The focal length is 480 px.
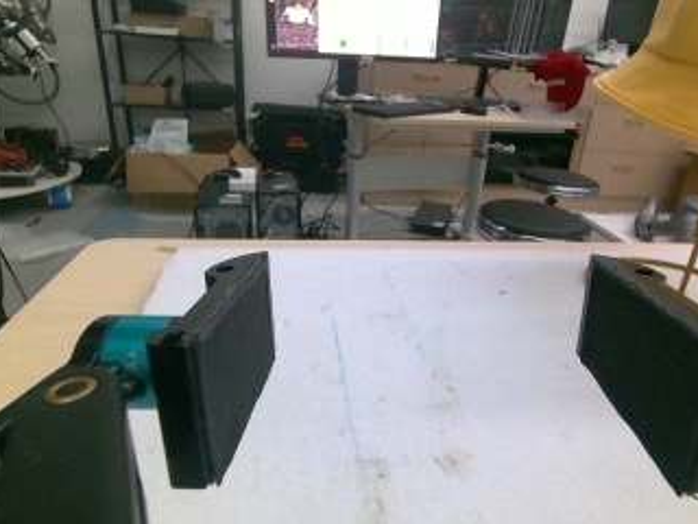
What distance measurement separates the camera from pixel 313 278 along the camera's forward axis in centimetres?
39.6

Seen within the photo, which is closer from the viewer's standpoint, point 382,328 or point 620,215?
point 382,328

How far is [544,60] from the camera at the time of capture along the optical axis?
1.657 meters

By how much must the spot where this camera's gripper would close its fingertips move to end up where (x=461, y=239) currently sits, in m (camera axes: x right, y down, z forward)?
(0.523, -0.117, 2.128)

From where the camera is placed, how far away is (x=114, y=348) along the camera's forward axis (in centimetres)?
7.9

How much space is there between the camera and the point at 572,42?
2963mm

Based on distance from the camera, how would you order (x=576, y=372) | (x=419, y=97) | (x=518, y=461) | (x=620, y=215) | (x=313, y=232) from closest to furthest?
(x=518, y=461)
(x=576, y=372)
(x=419, y=97)
(x=313, y=232)
(x=620, y=215)

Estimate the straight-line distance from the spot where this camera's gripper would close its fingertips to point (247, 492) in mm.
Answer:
143

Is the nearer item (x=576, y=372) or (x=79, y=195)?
(x=576, y=372)

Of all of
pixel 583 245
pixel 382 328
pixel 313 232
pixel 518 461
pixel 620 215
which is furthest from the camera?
pixel 620 215

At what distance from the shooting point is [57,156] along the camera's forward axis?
2.610 meters

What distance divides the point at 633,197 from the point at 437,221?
142.0 cm

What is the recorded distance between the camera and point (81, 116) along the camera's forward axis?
2.837 metres

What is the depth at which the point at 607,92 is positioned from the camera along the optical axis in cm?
32.0

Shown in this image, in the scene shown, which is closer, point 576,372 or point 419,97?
point 576,372

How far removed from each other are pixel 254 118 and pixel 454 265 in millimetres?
2556

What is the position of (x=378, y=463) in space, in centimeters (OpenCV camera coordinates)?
(1.4, 9.4, 22.0)

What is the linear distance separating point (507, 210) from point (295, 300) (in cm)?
113.6

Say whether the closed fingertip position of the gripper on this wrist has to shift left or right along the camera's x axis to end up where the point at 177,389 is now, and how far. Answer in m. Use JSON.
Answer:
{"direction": "left", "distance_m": 0.042}

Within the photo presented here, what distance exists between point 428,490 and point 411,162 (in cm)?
189.8

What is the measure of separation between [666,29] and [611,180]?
9.442 feet

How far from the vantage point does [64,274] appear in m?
0.420

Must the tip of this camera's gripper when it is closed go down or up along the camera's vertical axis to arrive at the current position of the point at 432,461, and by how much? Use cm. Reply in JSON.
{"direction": "down", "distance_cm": 8.7}

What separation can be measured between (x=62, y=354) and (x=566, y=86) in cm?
172.7

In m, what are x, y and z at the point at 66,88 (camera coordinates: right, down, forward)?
(-1.591, -0.982, 2.780)

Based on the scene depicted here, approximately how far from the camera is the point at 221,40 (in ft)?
8.680

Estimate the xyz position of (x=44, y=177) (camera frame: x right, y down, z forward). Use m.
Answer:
(-1.477, -0.410, 2.404)
